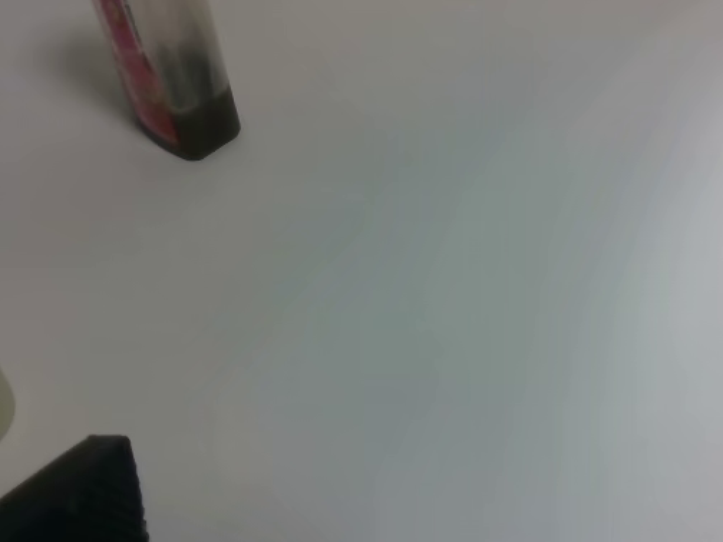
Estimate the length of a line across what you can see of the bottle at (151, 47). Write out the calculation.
Real span ≈ 5.4 cm
Edges: (115, 59), (213, 27)
Apparent span = √((213 − 115)² + (59 − 27)²) = 103 px
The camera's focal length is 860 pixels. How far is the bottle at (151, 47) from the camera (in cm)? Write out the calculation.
Distance from the camera = focal length × real span / apparent span = 860 × 5.4 / 103 = 45.1 cm
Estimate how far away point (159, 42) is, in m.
0.42
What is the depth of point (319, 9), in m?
0.55
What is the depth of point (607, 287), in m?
0.41
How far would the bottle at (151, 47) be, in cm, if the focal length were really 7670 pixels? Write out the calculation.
Distance from the camera = focal length × real span / apparent span = 7670 × 5.4 / 103 = 402.1 cm
